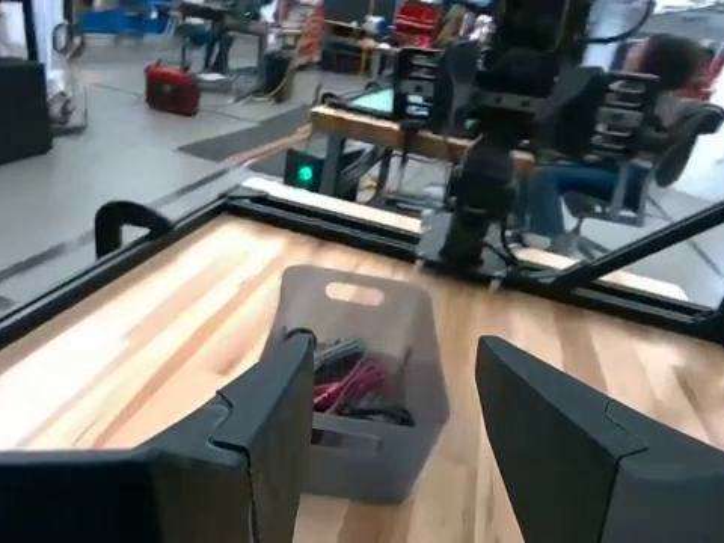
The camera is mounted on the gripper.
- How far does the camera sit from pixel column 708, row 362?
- Pixel column 708, row 362 appears at a camera distance of 23.4 in.
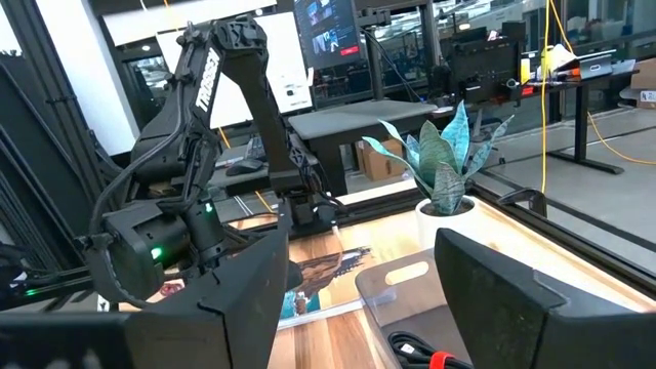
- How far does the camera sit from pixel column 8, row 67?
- Pixel column 8, row 67 appears at a camera distance of 88.0 in.
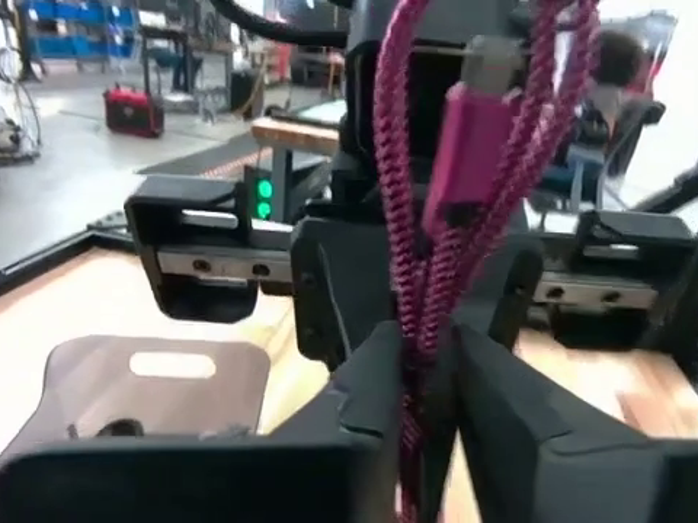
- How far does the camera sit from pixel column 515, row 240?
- Pixel column 515, row 240 appears at a camera distance of 5.3 in.
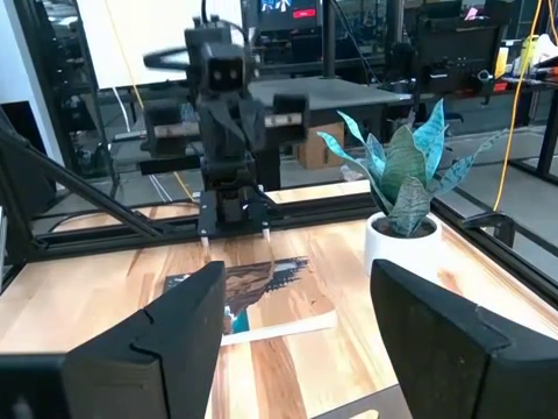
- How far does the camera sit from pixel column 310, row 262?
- Pixel column 310, row 262 appears at a camera distance of 22.3 in.
